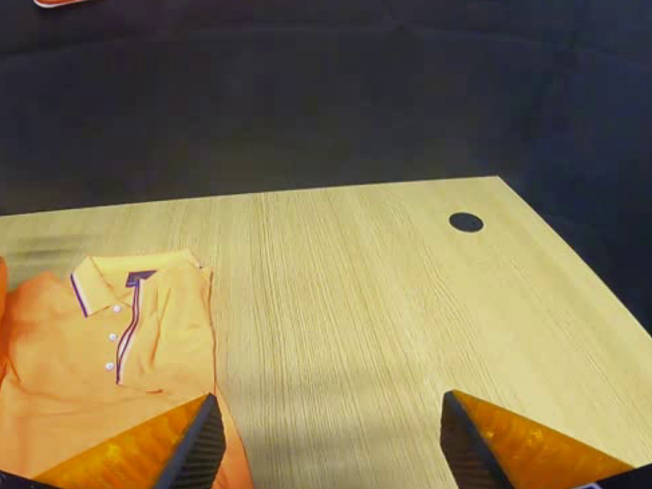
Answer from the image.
3D distance between the booth wall near column 331, row 93 and the shirt near column 90, row 362: 48.9 cm
the booth wall near column 331, row 93 vs the shirt near column 90, row 362 farther: the booth wall
which farther the surface at column 299, row 201 vs the surface at column 376, row 369: the surface at column 299, row 201
lens-to-surface at column 427, row 320 distance: 43.8 cm
which farther the surface at column 473, row 64 vs the surface at column 30, row 282: the surface at column 473, row 64
measured depth of the surface at column 105, row 322: 43.8 cm
